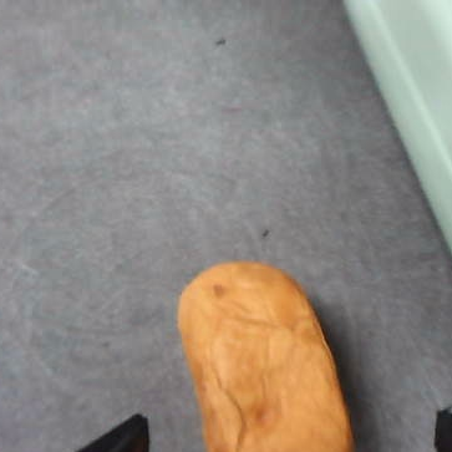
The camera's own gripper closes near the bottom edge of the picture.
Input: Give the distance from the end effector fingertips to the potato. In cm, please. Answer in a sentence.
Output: Measured from the fingertips, the potato is 5.2 cm away.
